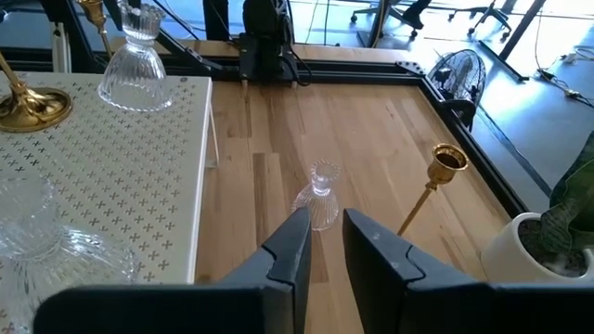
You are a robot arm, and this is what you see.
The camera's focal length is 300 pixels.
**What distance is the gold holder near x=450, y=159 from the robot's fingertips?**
about 21.4 centimetres

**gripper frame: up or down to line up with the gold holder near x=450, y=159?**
down

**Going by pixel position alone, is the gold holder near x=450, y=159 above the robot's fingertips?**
yes

